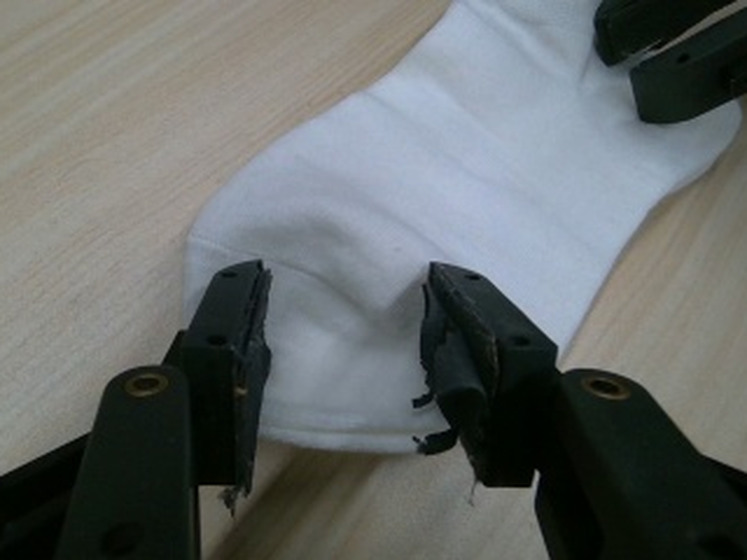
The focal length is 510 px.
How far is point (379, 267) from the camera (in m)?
0.101
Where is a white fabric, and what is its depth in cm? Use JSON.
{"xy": [486, 166], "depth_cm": 13.9}
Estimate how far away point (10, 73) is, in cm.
13.8
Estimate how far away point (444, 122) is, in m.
0.144
